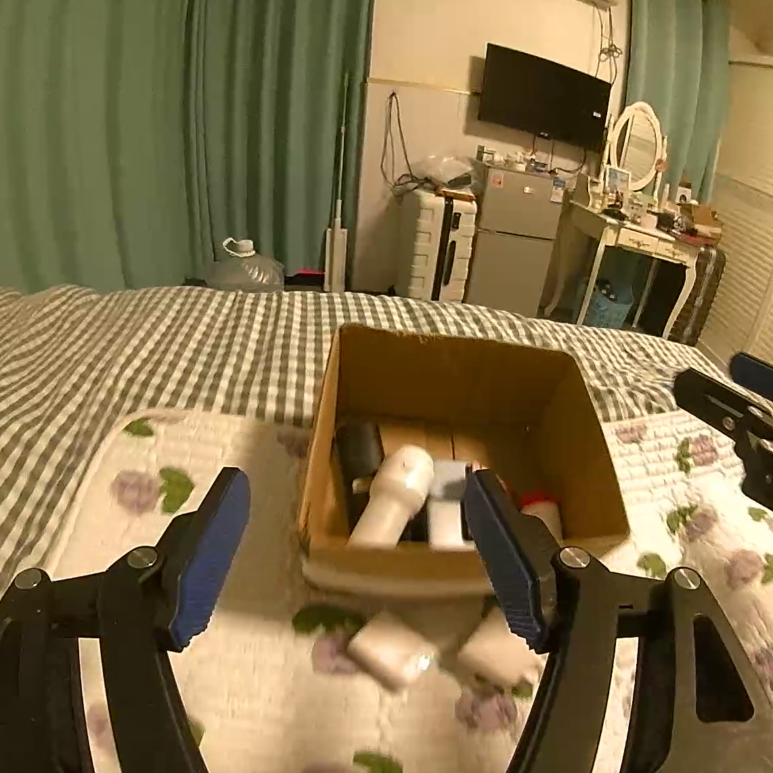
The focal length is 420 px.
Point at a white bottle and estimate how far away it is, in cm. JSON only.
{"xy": [395, 495], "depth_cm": 29.8}
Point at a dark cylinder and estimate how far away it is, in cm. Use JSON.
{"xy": [361, 448], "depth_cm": 37.1}
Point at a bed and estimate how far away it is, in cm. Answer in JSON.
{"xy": [33, 352], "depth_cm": 42.0}
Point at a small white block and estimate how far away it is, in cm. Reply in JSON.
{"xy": [449, 519], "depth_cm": 30.0}
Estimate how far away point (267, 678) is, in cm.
21.9
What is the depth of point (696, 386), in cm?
13.9
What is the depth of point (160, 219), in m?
1.725
